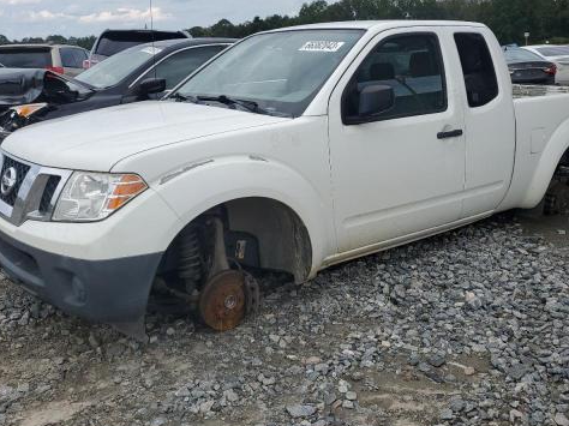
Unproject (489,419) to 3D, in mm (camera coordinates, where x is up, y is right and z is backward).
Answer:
(-951, 944, -3038)

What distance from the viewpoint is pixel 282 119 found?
3.94 meters

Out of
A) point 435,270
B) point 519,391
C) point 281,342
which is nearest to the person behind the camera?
point 519,391

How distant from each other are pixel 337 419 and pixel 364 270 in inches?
71.1

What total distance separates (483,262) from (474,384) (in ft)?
5.62

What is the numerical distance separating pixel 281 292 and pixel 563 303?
183 centimetres

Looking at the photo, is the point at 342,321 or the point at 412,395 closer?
the point at 412,395

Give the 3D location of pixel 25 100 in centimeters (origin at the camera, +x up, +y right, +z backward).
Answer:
(117, -267, -696)

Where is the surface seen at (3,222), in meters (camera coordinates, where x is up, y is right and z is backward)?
(-0.05, -1.55, -3.74)

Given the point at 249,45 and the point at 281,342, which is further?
the point at 249,45

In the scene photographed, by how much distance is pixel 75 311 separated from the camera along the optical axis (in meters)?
3.42

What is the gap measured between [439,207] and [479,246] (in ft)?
2.36

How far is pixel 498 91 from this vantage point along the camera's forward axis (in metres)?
5.00

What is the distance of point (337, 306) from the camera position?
423 cm

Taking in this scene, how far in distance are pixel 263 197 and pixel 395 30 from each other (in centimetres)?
163

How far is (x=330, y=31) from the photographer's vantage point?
181 inches

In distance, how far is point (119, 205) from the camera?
3.30 metres

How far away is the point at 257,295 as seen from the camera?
4.06 meters

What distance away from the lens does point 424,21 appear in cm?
480

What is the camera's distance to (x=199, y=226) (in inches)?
152

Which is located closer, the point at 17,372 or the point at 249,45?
the point at 17,372

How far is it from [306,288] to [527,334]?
1.47 meters

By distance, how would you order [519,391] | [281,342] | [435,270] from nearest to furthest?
[519,391], [281,342], [435,270]
